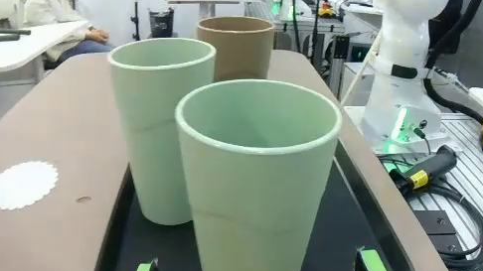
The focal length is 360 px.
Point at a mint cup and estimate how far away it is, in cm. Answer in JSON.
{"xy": [259, 138], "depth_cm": 23.5}
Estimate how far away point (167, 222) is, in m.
0.325
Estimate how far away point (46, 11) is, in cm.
202.3
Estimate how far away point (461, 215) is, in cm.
58.3
